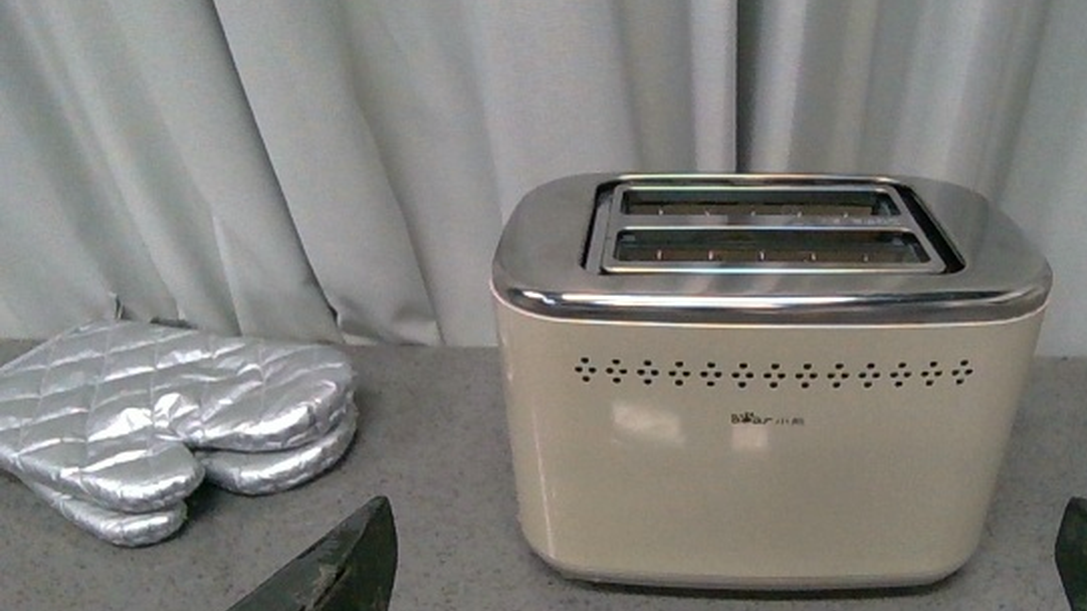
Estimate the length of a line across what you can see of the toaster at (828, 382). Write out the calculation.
Physical size ≈ 22.6 cm
Opposite edges: (504, 380), (1022, 384)
Apparent size = √((1022 - 504)² + (384 - 380)²) = 518 px
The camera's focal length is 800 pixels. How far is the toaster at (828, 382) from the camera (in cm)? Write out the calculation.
Depth = focal length · physical size / apparent size = 800 · 22.6 / 518 = 34.9 cm
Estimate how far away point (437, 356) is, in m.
0.62
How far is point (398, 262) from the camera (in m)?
0.60
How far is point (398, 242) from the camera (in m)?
0.59
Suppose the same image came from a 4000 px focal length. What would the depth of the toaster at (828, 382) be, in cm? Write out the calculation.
Depth = focal length · physical size / apparent size = 4000 · 22.6 / 518 = 174.5 cm
